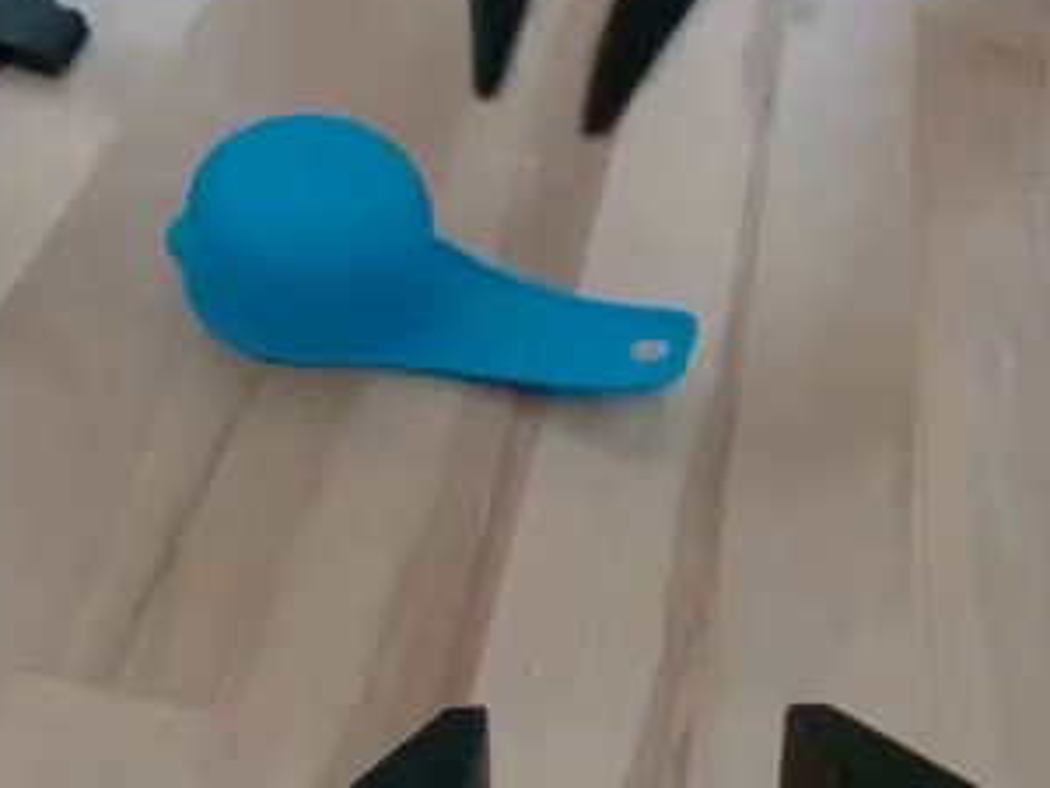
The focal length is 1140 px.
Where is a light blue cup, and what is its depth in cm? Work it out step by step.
Location: (327, 285)
Opposite edges: (192, 183), (615, 394)
Apparent size = √((615 − 192)² + (394 − 183)²) = 473 px
True size ≈ 11.1 cm
Depth = focal length × true size / apparent size = 1140 × 11.1 / 473 = 26.8 cm
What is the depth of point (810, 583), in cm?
25.9
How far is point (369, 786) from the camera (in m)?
0.087
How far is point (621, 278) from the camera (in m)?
0.308
